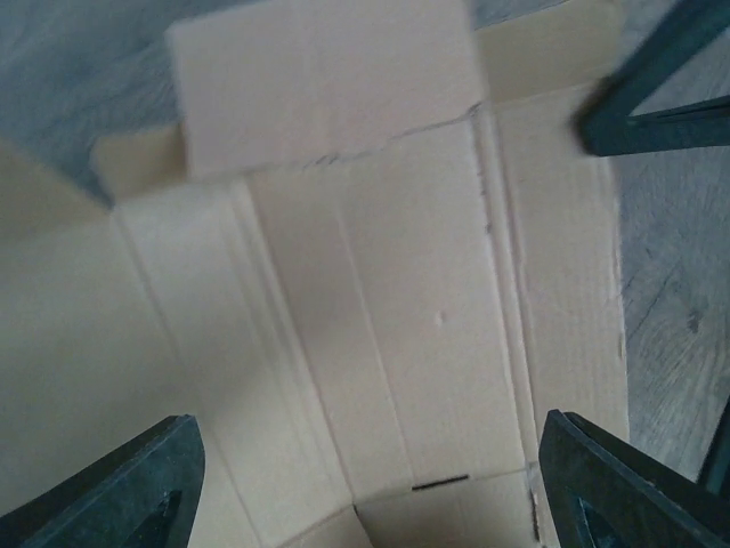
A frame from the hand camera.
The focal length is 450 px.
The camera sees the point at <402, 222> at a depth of 17.3 cm.
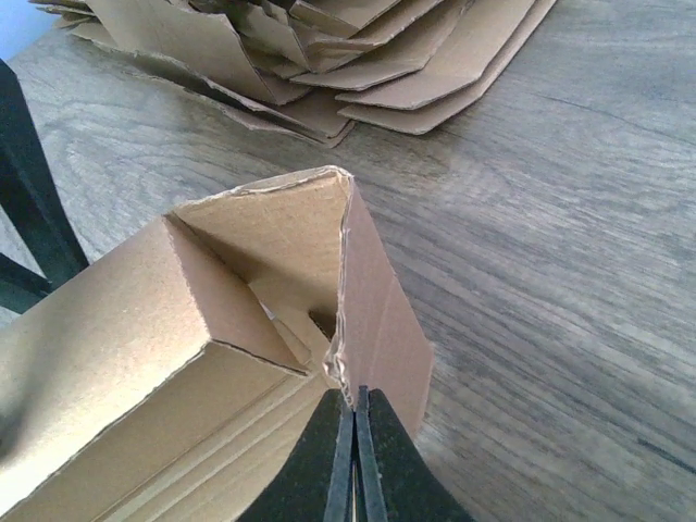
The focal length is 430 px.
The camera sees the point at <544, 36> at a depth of 25.4 cm.
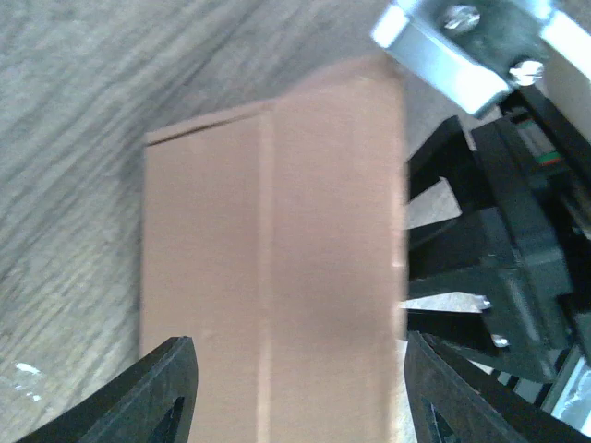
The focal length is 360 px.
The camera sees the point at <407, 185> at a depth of 15.6 cm.
